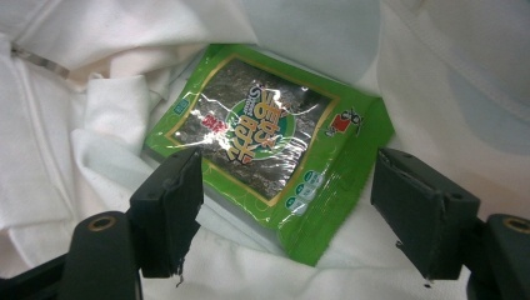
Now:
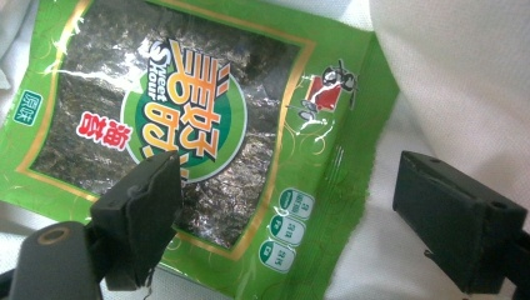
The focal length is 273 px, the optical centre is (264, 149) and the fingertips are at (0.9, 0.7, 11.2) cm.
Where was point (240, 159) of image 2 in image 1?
[286, 151]
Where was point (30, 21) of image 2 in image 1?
[188, 70]
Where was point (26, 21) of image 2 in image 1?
[187, 69]
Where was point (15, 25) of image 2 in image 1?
[181, 70]
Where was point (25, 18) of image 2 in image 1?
[187, 67]
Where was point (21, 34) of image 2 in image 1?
[182, 75]
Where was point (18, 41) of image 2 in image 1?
[179, 78]
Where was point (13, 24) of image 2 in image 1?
[181, 69]
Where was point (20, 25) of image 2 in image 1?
[183, 70]
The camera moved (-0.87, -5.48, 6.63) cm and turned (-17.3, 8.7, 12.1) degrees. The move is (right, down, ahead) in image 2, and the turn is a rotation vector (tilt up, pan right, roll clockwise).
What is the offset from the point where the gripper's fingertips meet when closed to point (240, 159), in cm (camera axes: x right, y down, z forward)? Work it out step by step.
Same point in image 1: (286, 151)
Lens distortion: small
Without the rotation = (286, 151) rotated by (17.3, -8.7, -12.1) degrees = (235, 66)
Disparity in y = 66 − 159 = -93 px
Pixels from centre = 66 − 149 = -83 px
Depth = (focal length × move down − pixels from centre × move ahead) ÷ disparity = (273 × (-5.48) − (-83) × 6.63) ÷ (-93) = (-1496.04 − (-550.29)) ÷ (-93) = -945.75 ÷ (-93) = 10.2 cm
Right of the camera = (x − centre x) × depth ÷ focal length = (240 − 264) × 10.2 ÷ 273 = -0.9 cm
Down from the camera = (y − centre y) × depth ÷ focal length = (159 − 149) × 10.2 ÷ 273 = 0.4 cm
Offset = (right, down, depth) − fingertips = (-0.9, 0.4, 10.2) − (0.9, 0.7, 11.2) = (-1.8, -0.3, -1.0) cm
Between the fingers? yes
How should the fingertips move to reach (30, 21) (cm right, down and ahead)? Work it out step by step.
Same point in image 1: (188, 70)
Lens distortion: small
Without the rotation = (188, 70) rotated by (17.3, -8.7, -12.1) degrees = (97, -12)
Disparity in x = 97 − 30 = 67 px
Pixels from centre = 97 − 264 = -167 px
Depth = (focal length × move right − pixels from centre × move ahead) ÷ disparity = (273 × (-0.87) − (-167) × 6.63) ÷ 67 = (-237.51 − (-1107.21)) ÷ 67 = 869.7 ÷ 67 = 13.0 cm
Right of the camera = (x − centre x) × depth ÷ focal length = (30 − 264) × 13.0 ÷ 273 = -11.1 cm
Down from the camera = (y − centre y) × depth ÷ focal length = (21 − 149) × 13.0 ÷ 273 = -6.1 cm
Offset = (right, down, depth) − fingertips = (-11.1, -6.1, 13.0) − (0.9, 0.7, 11.2) = (-12.0, -6.8, 1.8) cm
Between the fingers? no
